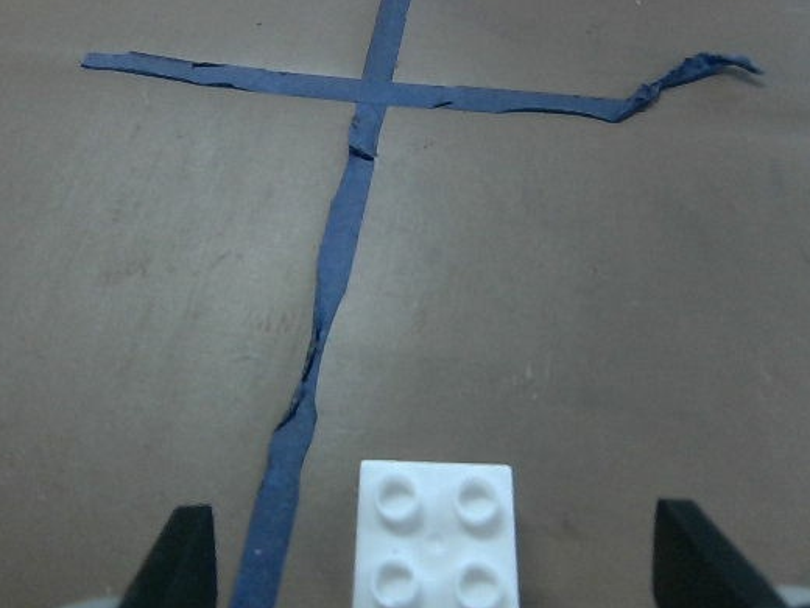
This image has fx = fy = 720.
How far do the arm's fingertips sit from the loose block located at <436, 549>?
0.6 inches
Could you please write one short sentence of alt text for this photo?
A white studded toy brick sits between two dark gripper fingers on a brownish-grey surface marked with crossed blue tape.
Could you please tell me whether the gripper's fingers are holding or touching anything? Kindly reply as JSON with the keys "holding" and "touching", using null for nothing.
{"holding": null, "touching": null}
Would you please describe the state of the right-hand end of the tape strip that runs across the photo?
Twisted and crumpled
